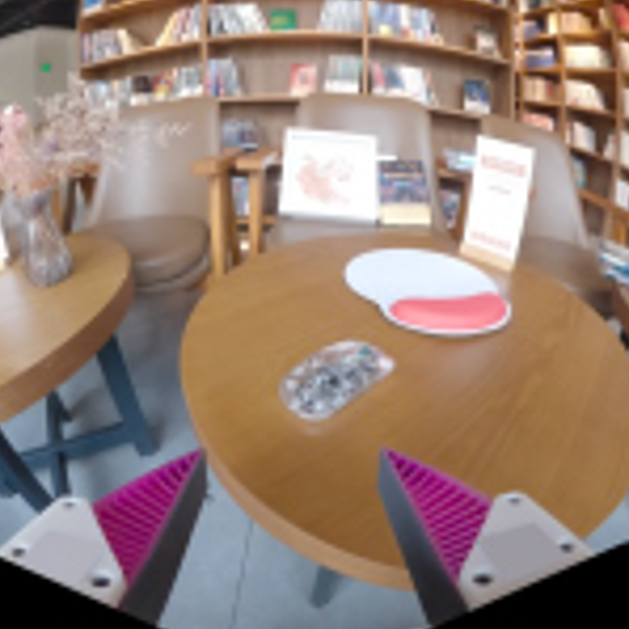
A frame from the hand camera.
1. What's the z-distance of the spot at (268, 318) from the camera? I need it in mm. Roughly is fine. Spell it out.
four hundred thirty-six millimetres
2. Tell which is farther away: the spot at (331, 255) or the spot at (272, 10).
the spot at (272, 10)
3. How far does the camera sit from the spot at (213, 48)? I need it in mm. Roughly is fine. Spell it out.
one thousand six hundred eighty-two millimetres
4. For this photo, is the spot at (187, 588) or the spot at (441, 137) closer to the camera?
the spot at (187, 588)
5. What depth would a depth sensor at the camera report for the spot at (356, 597)? I need it in mm. Roughly is fine. Spell it out.
five hundred sixty-nine millimetres
6. What is the Euclidean distance between the spot at (213, 48) and the spot at (268, 318)? I need it in mm. Roughly is fine. Spell it out.
two thousand sixty-four millimetres
7. Between the spot at (331, 255) and the spot at (441, 137), how far is it? I need it in mm. Roughly is fine. Spell it out.
two thousand millimetres
